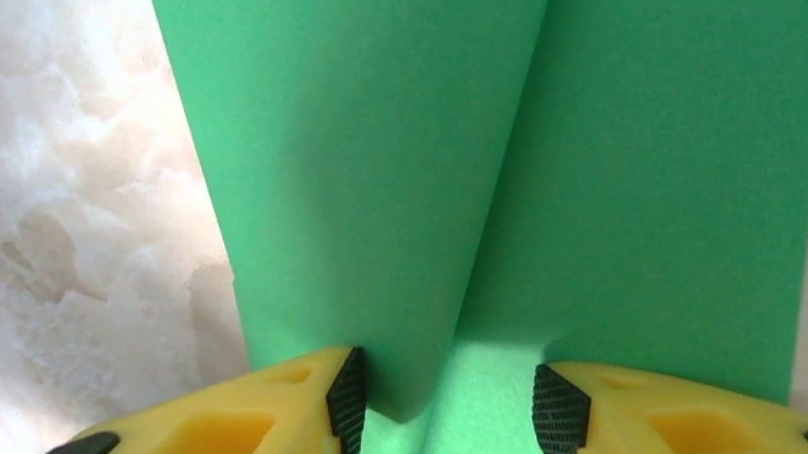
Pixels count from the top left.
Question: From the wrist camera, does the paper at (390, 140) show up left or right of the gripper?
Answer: Relative to the gripper, the paper at (390, 140) is on the left.

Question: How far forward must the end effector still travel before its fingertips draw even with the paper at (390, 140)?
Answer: The remaining forward travel before the fingers are even with the paper at (390, 140) is 0.6 centimetres.

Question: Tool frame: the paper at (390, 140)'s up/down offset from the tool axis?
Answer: To bring the jaws onto the paper at (390, 140) vertically in the wrist view, the gripper should travel 3.9 centimetres up.

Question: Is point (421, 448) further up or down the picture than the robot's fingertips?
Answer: Point (421, 448) is further down in the picture.

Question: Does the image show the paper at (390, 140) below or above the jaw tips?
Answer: In the image, the paper at (390, 140) is above the jaw tips.

